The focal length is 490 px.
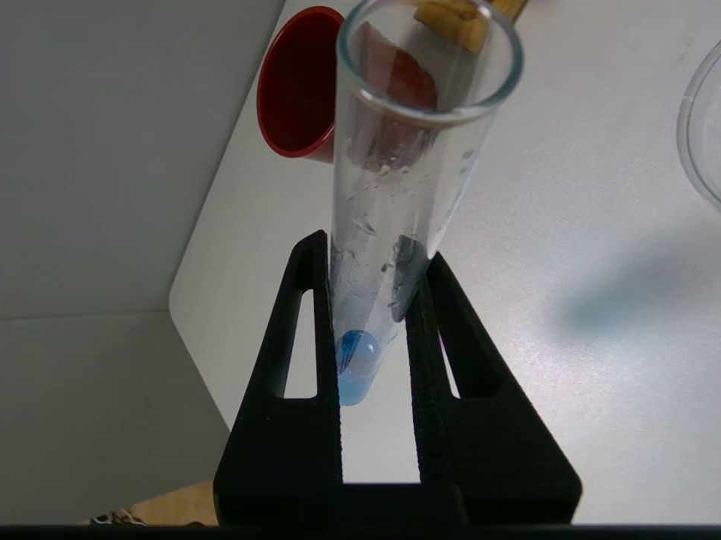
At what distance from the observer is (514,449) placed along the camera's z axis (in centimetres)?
7.4

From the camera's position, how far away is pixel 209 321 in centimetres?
50.6

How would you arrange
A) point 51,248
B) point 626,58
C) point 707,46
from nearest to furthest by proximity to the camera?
1. point 707,46
2. point 626,58
3. point 51,248

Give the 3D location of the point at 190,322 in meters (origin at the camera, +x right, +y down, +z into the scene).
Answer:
(-0.192, 0.060, 0.533)

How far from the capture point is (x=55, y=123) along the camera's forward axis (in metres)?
0.377

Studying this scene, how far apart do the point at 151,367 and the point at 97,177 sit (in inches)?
12.16

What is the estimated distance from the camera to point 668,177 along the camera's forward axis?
0.766 ft

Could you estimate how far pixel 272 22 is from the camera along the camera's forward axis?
0.428m

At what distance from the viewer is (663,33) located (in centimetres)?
23.5

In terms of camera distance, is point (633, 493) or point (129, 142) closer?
point (633, 493)

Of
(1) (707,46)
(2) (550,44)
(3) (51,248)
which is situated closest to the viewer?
(1) (707,46)

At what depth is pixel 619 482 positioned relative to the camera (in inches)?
9.60

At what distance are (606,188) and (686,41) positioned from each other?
0.233 ft

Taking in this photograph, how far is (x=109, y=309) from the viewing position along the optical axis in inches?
21.11

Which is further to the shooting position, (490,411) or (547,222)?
(547,222)

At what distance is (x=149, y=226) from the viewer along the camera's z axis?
1.627 feet

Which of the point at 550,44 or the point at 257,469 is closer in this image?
the point at 257,469

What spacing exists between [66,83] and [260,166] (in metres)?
0.169

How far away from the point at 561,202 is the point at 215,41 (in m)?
0.319

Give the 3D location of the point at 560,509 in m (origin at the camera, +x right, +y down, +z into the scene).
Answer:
(0.027, 0.033, 0.068)

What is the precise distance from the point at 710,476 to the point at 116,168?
470 millimetres

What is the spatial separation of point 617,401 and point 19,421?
64.2cm

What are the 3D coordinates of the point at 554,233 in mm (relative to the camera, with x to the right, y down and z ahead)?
(103, -20, 268)
